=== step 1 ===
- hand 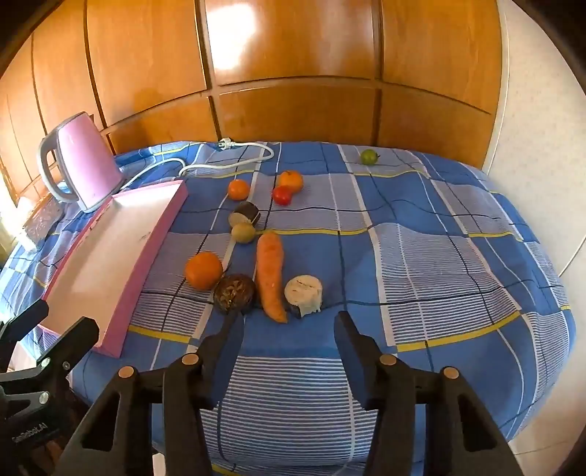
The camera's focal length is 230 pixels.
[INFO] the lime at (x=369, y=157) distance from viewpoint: 386 millimeters.
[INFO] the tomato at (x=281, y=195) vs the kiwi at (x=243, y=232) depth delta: 53 millimeters.
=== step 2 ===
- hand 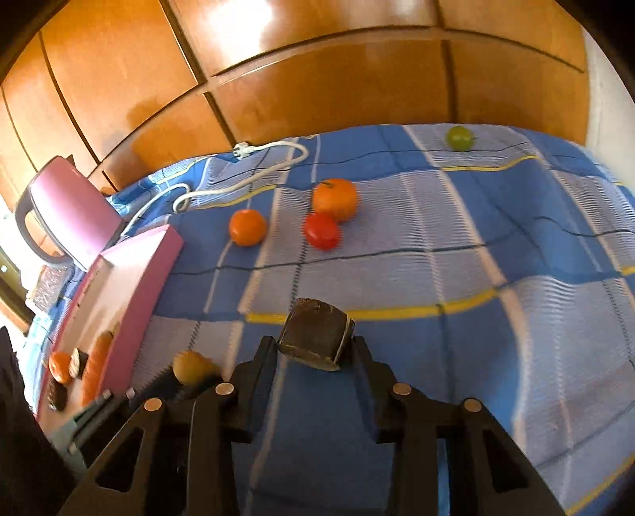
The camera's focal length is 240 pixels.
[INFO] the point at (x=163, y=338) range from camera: 174 millimeters.
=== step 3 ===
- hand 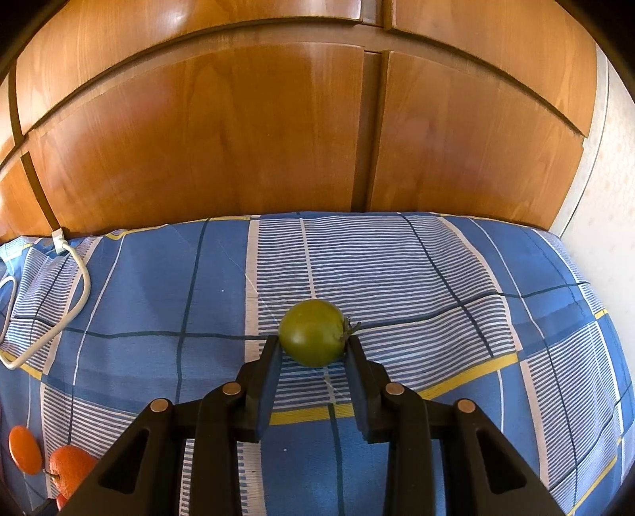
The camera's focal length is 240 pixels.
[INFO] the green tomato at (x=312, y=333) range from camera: 107 millimeters.
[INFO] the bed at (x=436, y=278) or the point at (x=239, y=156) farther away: The point at (x=239, y=156).
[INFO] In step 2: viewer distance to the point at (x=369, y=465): 87 millimeters.
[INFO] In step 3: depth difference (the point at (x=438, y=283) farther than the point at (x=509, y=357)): 48 millimeters.
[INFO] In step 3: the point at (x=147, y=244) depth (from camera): 173 millimeters.
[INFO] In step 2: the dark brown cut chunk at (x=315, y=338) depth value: 110 millimeters.
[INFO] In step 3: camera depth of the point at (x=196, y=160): 177 millimeters.
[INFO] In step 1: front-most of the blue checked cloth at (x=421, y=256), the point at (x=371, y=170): The blue checked cloth at (x=421, y=256).
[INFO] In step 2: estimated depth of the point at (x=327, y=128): 351 millimeters.
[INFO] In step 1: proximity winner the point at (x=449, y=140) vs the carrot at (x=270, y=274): The carrot at (x=270, y=274).
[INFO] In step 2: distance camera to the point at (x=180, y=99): 306 millimeters.
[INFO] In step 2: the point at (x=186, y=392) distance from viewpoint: 111 millimeters.
